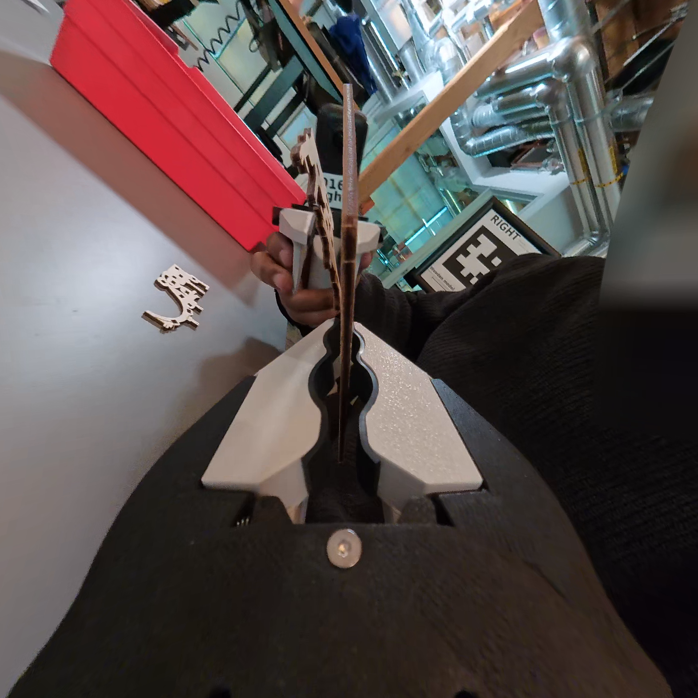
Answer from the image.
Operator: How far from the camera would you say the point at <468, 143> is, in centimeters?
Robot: 359
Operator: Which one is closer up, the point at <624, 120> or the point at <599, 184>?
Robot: point at <624, 120>
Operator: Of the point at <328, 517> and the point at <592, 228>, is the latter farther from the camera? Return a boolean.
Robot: True
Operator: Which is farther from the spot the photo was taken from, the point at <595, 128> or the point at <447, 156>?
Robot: point at <447, 156>
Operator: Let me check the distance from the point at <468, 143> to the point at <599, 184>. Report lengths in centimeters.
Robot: 184
